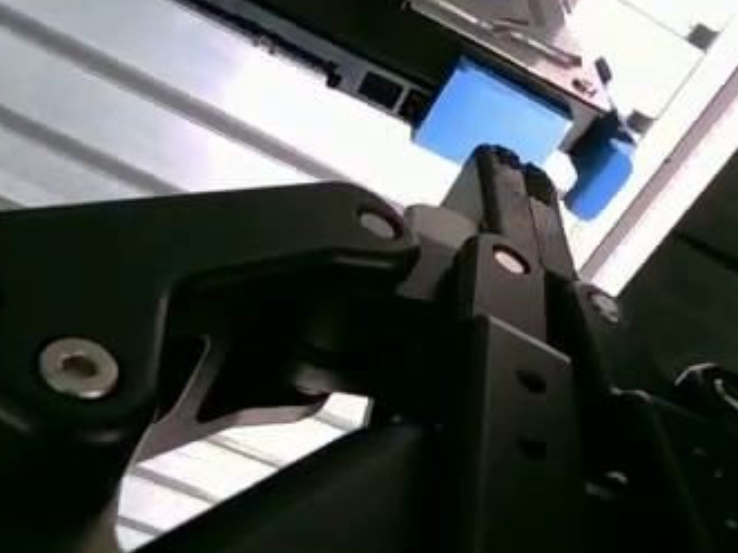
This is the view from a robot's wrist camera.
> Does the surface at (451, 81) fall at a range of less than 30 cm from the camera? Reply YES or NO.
YES
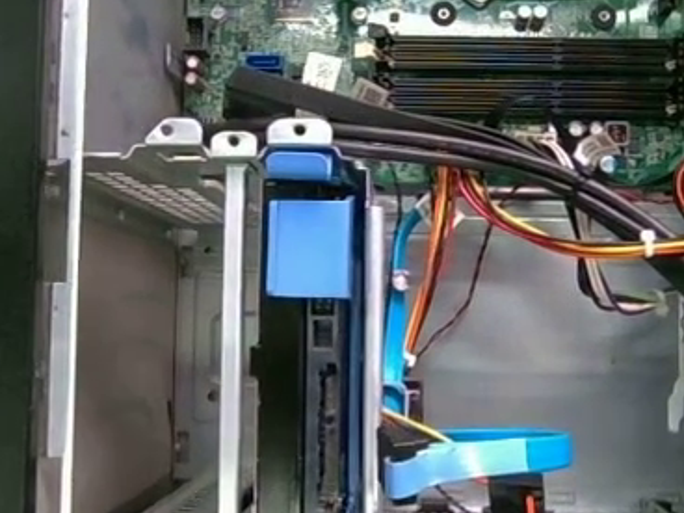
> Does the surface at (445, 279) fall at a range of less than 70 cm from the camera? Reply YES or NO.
YES
